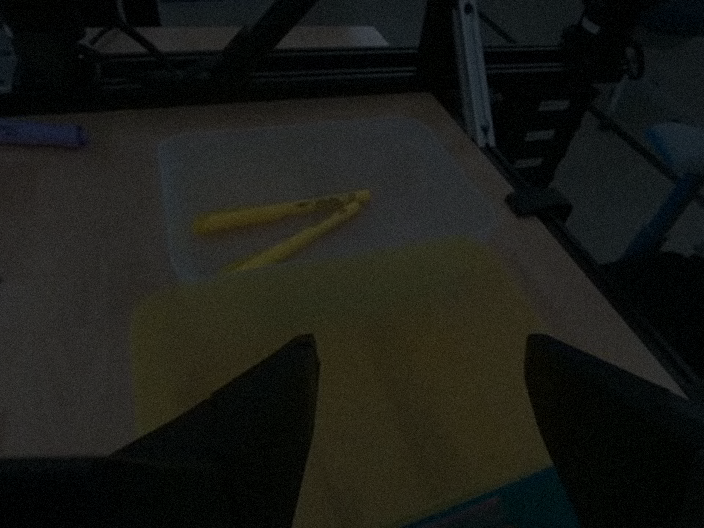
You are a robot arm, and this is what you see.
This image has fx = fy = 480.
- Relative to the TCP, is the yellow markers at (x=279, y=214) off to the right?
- No.
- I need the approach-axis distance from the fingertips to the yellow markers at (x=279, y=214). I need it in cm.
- 24.5 cm.
